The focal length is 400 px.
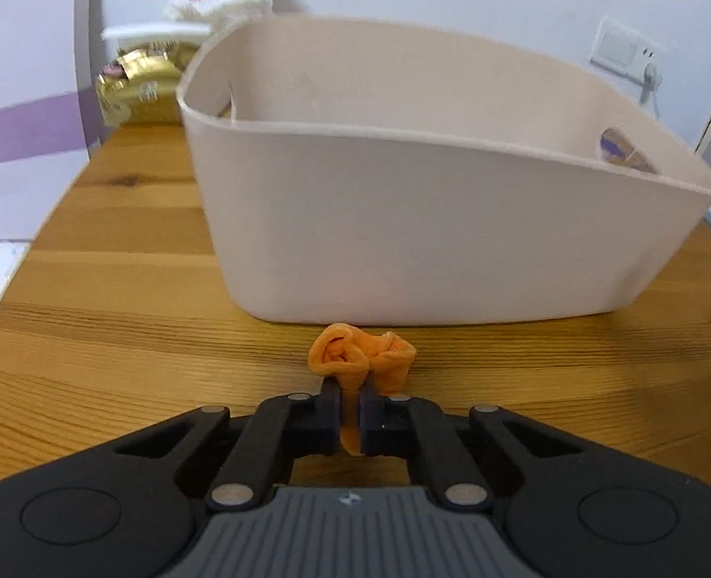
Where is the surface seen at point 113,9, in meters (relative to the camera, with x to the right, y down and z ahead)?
(-0.360, -0.415, 0.401)

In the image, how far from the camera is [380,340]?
15.1 cm

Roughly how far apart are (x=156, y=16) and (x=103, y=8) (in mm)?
95

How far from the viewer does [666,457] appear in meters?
0.171

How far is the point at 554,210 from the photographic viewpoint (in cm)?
14.2

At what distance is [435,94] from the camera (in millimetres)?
296

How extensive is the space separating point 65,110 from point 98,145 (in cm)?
8.7

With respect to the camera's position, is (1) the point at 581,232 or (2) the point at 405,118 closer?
(1) the point at 581,232

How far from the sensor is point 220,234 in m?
0.158

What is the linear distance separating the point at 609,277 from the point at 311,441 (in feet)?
0.612

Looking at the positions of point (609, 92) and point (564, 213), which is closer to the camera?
point (564, 213)

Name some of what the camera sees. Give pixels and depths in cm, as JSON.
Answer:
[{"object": "gold snack packet", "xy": [141, 87], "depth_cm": 31.6}, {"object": "beige plastic bin", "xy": [430, 233], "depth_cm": 14.9}, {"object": "wooden counter", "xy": [82, 308], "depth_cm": 19.8}]

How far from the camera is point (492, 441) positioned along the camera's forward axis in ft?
0.264

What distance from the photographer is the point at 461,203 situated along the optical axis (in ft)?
0.449

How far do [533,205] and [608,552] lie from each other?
0.126m

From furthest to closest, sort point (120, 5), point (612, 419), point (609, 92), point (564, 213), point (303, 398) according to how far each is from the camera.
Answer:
point (120, 5)
point (609, 92)
point (612, 419)
point (564, 213)
point (303, 398)

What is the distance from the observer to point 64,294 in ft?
0.665

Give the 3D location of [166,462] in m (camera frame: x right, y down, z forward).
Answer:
(-0.036, 0.034, 0.066)
